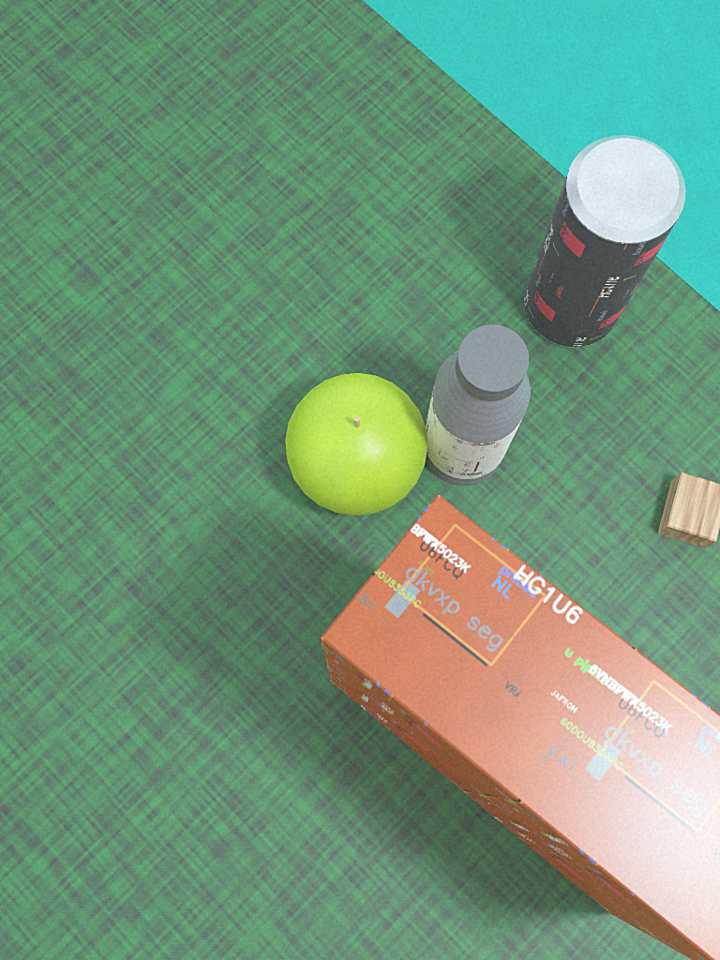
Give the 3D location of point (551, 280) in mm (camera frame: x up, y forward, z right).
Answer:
(99, 556, 95)

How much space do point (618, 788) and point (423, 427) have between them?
0.236 meters

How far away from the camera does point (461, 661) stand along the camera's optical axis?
14.71 inches

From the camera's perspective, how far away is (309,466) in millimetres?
541

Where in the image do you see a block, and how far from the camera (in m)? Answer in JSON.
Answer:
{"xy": [692, 511], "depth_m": 0.573}

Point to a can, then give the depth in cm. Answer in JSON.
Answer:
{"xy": [602, 238], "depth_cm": 49.1}

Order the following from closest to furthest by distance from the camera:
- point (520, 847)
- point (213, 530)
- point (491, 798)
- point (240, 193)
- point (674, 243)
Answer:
point (491, 798)
point (520, 847)
point (213, 530)
point (240, 193)
point (674, 243)

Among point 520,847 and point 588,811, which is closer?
point 588,811

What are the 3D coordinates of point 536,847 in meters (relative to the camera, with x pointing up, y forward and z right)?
(-0.167, 0.509, 0.081)

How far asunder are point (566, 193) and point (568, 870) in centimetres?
29.8

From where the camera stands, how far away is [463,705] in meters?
0.370

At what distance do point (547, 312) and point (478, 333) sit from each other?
0.124 metres

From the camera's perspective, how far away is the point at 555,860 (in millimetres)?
492

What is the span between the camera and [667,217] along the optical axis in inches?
19.23

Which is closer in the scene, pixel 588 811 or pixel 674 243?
pixel 588 811

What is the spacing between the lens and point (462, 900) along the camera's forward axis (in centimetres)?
54.4

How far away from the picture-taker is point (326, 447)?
535 millimetres

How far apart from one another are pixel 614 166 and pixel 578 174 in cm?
1.7

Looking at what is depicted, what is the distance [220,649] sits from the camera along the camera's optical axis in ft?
1.880
